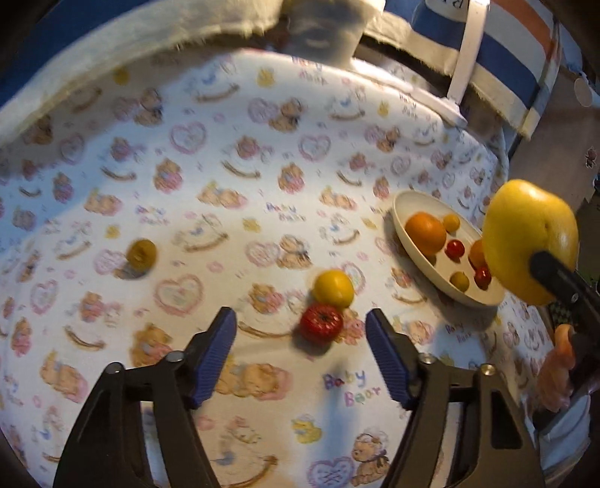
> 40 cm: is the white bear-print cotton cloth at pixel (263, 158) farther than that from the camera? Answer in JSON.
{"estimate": false}
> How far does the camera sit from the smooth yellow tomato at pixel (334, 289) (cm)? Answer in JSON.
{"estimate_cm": 14.7}
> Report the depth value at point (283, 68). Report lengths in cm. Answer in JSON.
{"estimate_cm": 15.4}
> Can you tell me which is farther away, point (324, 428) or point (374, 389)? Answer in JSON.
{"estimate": "point (374, 389)"}
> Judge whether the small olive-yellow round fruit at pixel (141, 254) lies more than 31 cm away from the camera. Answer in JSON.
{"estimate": false}
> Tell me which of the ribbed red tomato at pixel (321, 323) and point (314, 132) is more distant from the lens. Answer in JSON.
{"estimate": "point (314, 132)"}
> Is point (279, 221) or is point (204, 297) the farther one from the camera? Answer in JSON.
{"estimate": "point (279, 221)"}
